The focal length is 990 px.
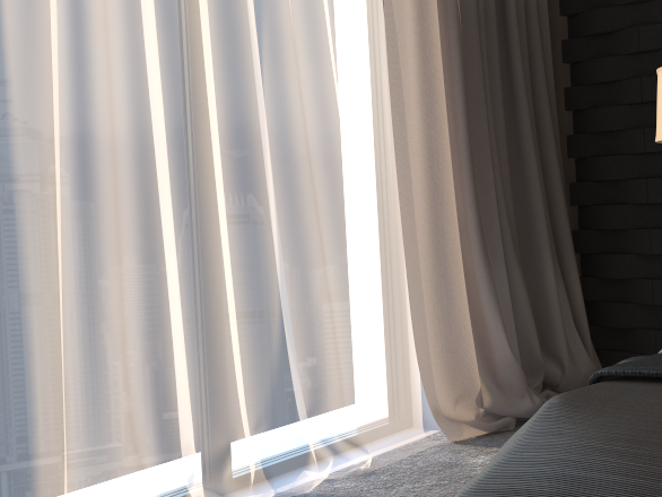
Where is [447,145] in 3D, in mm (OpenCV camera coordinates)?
(412, -368, 3541)

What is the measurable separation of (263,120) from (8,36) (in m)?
0.75

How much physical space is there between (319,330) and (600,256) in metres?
1.35

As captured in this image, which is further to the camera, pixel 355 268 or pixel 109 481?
pixel 355 268

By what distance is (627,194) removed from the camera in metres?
3.82

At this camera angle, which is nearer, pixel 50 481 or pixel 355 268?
pixel 50 481

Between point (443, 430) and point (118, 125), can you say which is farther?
point (443, 430)

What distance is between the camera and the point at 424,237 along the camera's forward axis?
3.56 metres

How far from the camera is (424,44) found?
11.6 feet

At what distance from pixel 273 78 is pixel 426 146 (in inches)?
27.1

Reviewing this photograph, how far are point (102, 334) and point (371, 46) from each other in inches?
52.6

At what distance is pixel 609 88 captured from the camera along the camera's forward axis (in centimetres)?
387

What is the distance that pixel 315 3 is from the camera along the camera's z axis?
320 centimetres

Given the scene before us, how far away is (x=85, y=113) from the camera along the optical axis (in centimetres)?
265

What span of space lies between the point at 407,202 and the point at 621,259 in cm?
97

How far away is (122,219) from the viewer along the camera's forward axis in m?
2.74

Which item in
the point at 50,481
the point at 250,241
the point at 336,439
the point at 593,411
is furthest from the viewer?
the point at 336,439

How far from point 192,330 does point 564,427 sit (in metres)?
1.62

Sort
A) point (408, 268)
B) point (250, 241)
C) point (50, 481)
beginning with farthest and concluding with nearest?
point (408, 268)
point (250, 241)
point (50, 481)

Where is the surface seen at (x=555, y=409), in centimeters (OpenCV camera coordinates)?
(34, 25, 153)

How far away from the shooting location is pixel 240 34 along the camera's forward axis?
117 inches

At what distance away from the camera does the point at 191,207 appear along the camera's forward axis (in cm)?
288

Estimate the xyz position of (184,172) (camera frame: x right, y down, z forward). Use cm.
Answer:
(-39, -21, 288)
